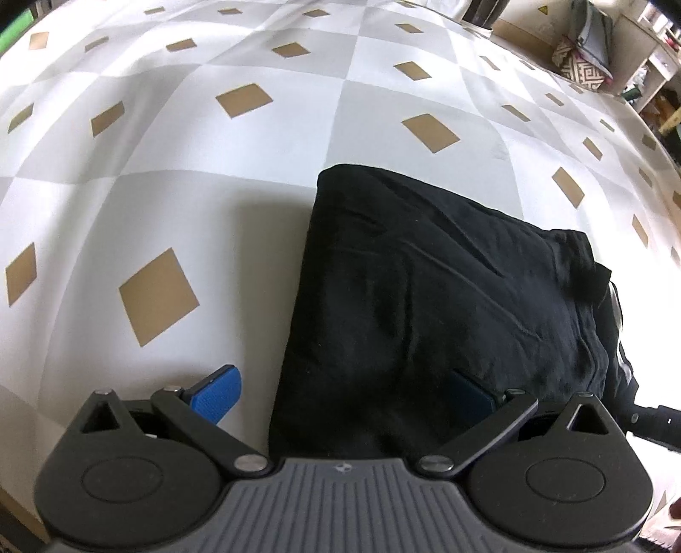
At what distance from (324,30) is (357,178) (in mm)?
403

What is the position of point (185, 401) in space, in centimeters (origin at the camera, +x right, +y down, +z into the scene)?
(-5.3, 3.6, 9.4)

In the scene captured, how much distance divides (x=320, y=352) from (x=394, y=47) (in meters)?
0.466

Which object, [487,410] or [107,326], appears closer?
[487,410]

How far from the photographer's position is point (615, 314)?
183 mm

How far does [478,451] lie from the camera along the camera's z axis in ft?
0.208

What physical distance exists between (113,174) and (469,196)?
0.287 meters

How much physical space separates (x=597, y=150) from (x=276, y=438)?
2.044 feet

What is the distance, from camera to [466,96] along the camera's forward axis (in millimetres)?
347

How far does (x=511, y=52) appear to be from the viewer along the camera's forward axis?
1.825ft

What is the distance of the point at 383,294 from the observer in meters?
0.159

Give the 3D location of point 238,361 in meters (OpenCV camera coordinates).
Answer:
(-0.054, 0.034, 0.158)

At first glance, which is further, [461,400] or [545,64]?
[545,64]

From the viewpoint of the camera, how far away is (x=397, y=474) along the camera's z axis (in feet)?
0.186

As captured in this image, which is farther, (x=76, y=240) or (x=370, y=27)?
(x=370, y=27)

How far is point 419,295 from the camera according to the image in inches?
6.31

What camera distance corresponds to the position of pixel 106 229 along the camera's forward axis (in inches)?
6.83

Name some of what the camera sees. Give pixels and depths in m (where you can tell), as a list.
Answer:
- black garment (430, 298): 0.160 m
- patterned bag (583, 72)
- checkered tablecloth (192, 179): 0.193 m
